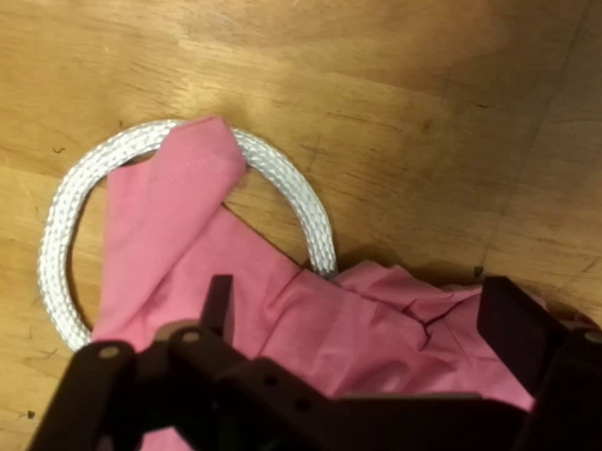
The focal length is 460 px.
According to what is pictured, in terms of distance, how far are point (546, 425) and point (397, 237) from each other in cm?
15.9

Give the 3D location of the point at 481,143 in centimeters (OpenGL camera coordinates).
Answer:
(8.4, 3.8, -22.1)

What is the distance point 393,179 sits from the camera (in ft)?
0.74

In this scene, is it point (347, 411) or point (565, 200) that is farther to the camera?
point (565, 200)

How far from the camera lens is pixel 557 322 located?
0.434 ft

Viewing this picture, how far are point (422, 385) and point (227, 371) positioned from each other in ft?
0.54

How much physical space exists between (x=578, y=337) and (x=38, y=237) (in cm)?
23.6

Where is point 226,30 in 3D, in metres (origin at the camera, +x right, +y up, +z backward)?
(-0.033, 0.086, -0.200)

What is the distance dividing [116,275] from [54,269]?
0.104 ft

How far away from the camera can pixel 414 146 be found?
0.724 feet

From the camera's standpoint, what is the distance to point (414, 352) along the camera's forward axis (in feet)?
0.78

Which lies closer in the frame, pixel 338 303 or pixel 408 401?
pixel 408 401

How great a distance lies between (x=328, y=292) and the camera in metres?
0.23

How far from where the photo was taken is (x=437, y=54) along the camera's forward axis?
20.7 centimetres

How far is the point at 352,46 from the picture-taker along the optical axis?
0.671ft

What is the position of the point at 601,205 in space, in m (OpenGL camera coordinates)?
(0.145, 0.010, -0.233)

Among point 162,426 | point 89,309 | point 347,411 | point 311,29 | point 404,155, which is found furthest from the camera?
point 89,309

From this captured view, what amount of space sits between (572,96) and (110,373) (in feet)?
0.72

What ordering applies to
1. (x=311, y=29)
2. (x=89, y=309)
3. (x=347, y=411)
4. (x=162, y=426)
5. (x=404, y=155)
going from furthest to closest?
1. (x=89, y=309)
2. (x=404, y=155)
3. (x=311, y=29)
4. (x=162, y=426)
5. (x=347, y=411)

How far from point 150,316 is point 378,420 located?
17.8 centimetres

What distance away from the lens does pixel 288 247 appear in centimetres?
23.7

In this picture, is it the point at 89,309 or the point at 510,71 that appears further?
the point at 89,309

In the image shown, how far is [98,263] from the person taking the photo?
0.778ft
